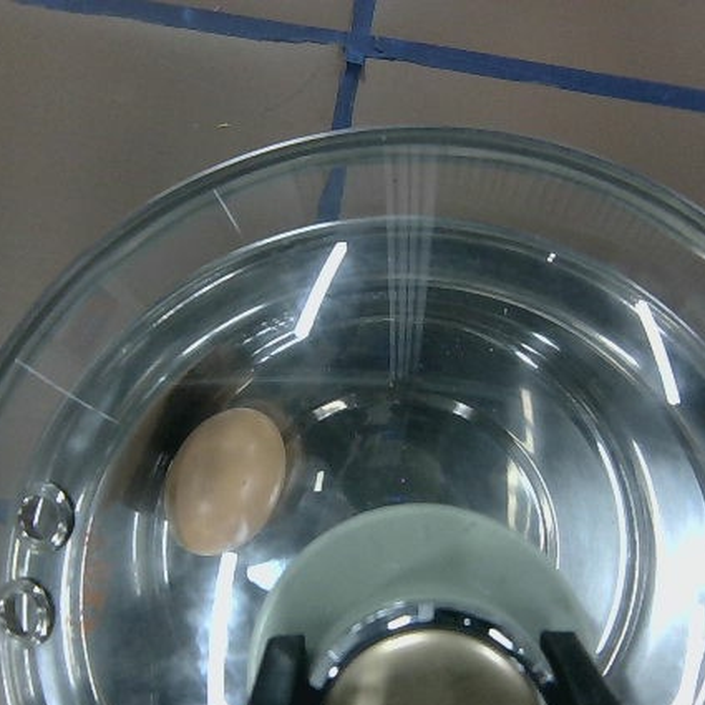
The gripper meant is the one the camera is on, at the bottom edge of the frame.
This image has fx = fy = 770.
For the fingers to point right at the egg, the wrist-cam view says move up.
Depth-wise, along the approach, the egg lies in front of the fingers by 3.9 in.
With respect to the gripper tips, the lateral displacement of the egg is 2.3 in to the left.
